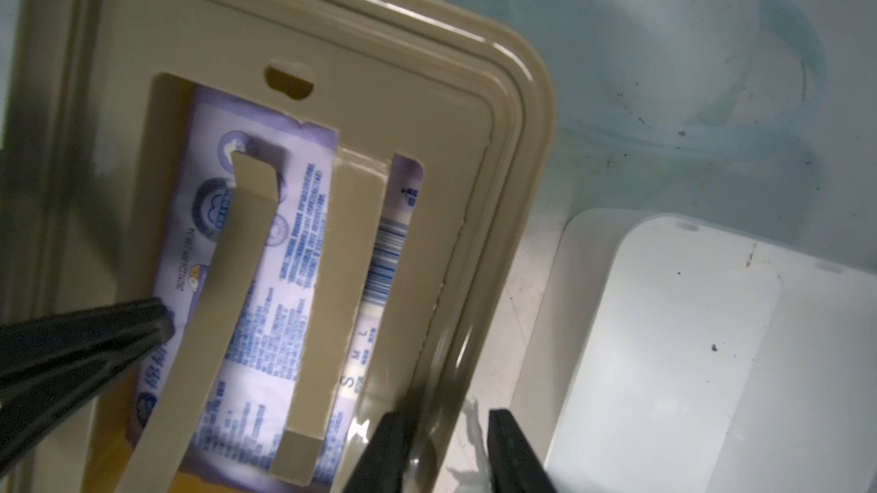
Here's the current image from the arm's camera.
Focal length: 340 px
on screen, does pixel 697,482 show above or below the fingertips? Pixel 697,482 appears below the fingertips in the camera image.
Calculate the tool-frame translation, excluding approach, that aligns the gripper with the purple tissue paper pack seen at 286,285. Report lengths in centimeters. The in-plane displacement between the gripper axis and the purple tissue paper pack seen at 286,285 amounts to 5.1 cm left and 2.3 cm up.
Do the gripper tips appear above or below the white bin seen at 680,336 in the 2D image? In the 2D image, the gripper tips are below the white bin seen at 680,336.
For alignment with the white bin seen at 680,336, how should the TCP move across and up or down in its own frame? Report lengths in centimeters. In the gripper's frame, pointing the fingers straight at the white bin seen at 680,336 calls for a shift of 13.4 cm right and 4.5 cm down.
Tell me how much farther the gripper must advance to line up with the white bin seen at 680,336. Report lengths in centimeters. The forward distance from the fingertips along the tool axis to the white bin seen at 680,336 is 8.2 cm.
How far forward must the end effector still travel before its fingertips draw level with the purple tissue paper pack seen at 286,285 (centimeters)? The purple tissue paper pack seen at 286,285 lies ahead of the gripper tips, along the gripper axis, by 2.9 cm.
